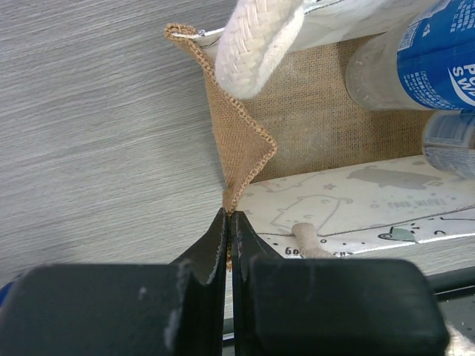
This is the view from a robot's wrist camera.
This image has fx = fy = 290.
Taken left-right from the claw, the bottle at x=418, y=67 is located 4 inches right.
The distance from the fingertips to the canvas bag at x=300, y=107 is 6 inches.
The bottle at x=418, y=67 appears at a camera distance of 6 inches.
